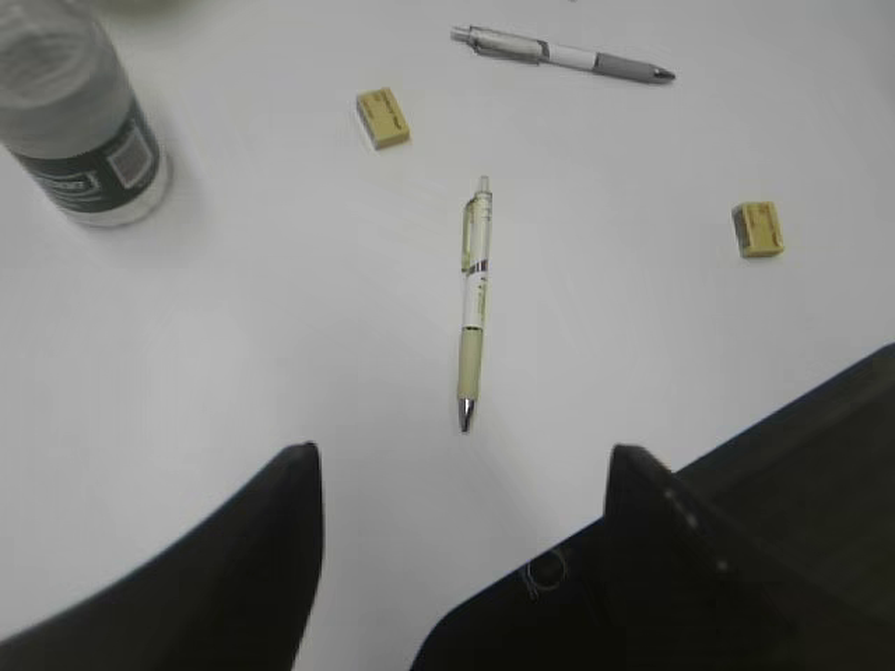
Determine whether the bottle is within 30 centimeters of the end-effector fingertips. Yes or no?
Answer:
Yes
